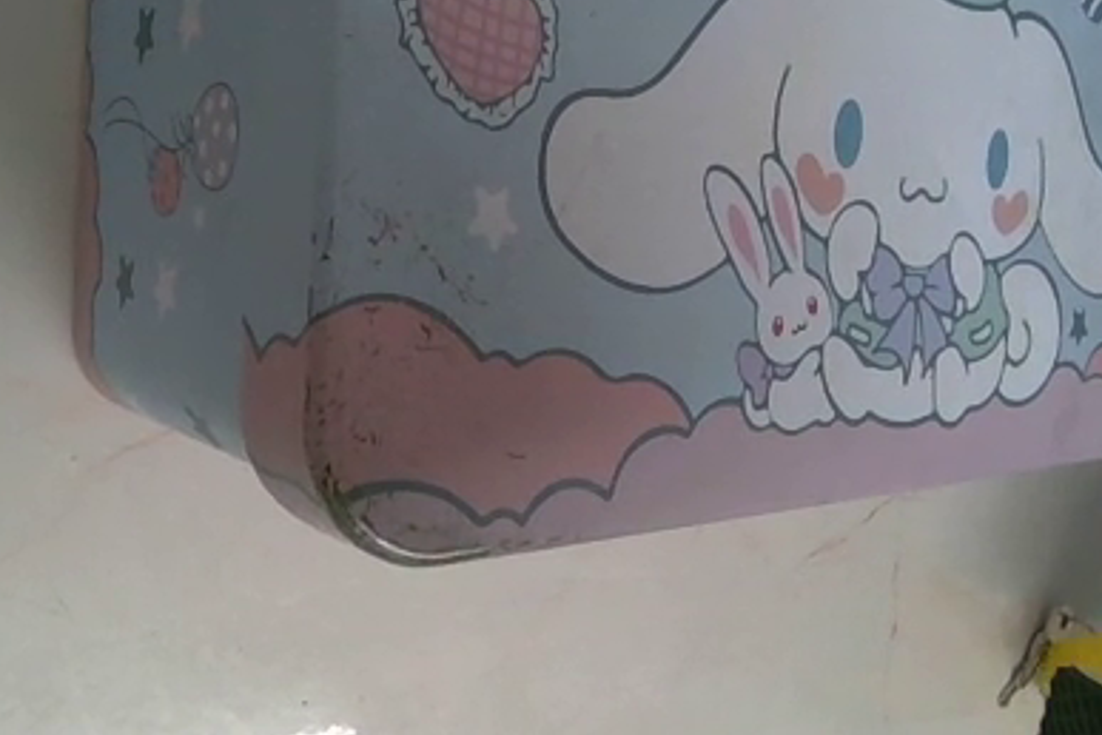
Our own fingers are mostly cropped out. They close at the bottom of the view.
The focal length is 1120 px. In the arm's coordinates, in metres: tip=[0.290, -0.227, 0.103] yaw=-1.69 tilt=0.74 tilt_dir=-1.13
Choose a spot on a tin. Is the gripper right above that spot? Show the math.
Tin: pixel (684, 58)
Going straight down, the gripper lands at: (106, 520)
Offset right in the image ~ 0.036 m
Offset up in the image ~ 0.060 m
Image right, in the arm's axes = (cos(yaw), sin(yaw)) = (cos(-1.69), sin(-1.69)) = (-0.119, -0.993)
Image up, in the arm's axes = (-sin(yaw), cos(yaw)) = (0.993, -0.119)
Move = offset right * image right + offset up * image up = 0.036 * (-0.119, -0.993) + 0.060 * (0.993, -0.119) = (0.055, -0.043) m
Goal = tip + move = (0.290, -0.227) + (0.055, -0.043) = (0.345, -0.270) m
Length of the move = sqrt(0.055**2 + (-0.043)**2) = 0.070 m
Lined up (within 0.02 m)? 0.070 >= 0.02, so no
